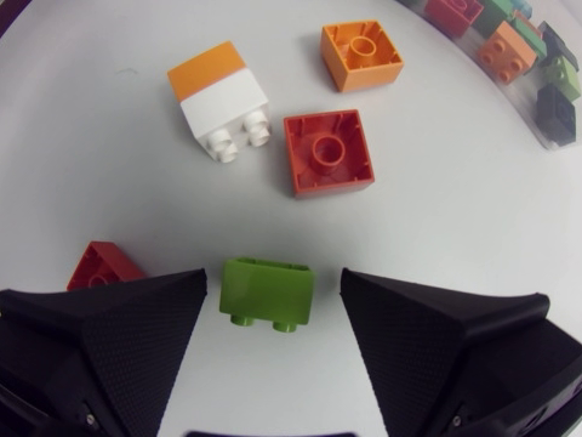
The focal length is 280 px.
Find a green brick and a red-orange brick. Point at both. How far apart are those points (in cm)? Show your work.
Green brick: pixel (263, 301), depth ≈ 9.0 cm
Red-orange brick: pixel (327, 153), depth ≈ 11.6 cm
Offset in the image plane ≈ 6.1 cm
Depth offset = 11.6 − 9.0 = 2.6 cm
Total distance = √(offset in the image plane² + depth offset²) = √(6.1² + 2.6²) = 6.6 cm
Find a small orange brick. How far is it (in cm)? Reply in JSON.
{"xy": [361, 55], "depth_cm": 11.3}
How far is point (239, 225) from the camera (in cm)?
12.5
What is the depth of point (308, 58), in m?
0.136
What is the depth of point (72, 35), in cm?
15.6
